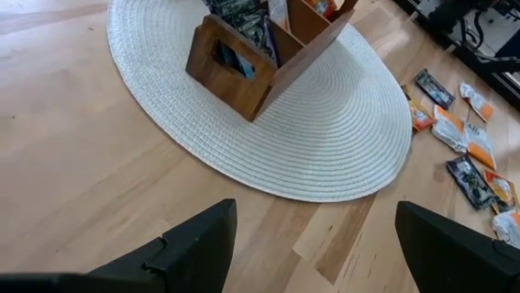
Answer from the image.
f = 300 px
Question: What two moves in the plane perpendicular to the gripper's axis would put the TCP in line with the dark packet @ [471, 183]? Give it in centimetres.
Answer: It's 22.9 cm to the right and 10.6 cm down in the gripper's frame.

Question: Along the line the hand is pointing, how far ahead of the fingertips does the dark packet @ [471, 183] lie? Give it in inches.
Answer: Close to 10.8 in.

